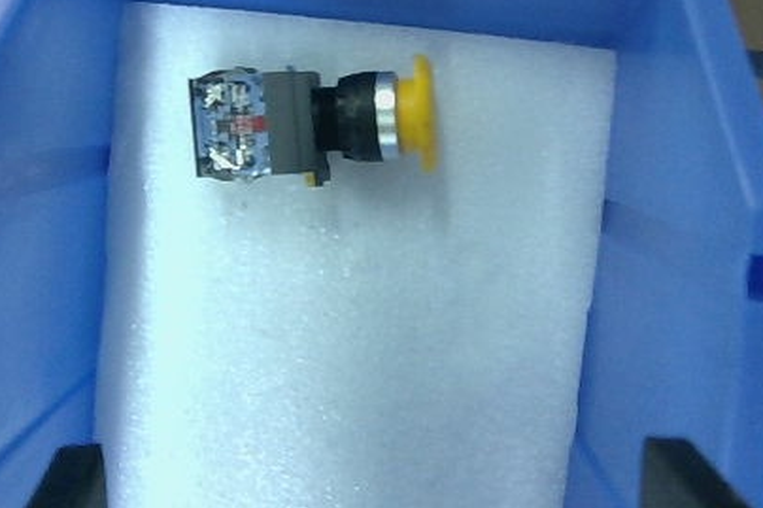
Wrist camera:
* **the white foam separation from fingertips (cm):** 14.7
